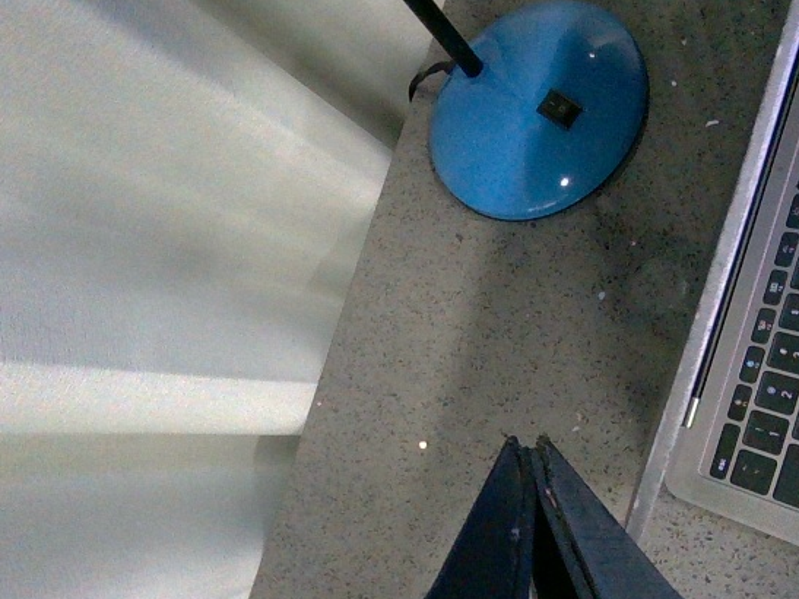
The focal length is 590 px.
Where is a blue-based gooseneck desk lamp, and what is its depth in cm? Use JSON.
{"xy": [541, 107], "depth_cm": 31.7}
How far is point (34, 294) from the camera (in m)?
0.26
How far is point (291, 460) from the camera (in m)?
0.44
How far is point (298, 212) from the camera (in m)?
0.40
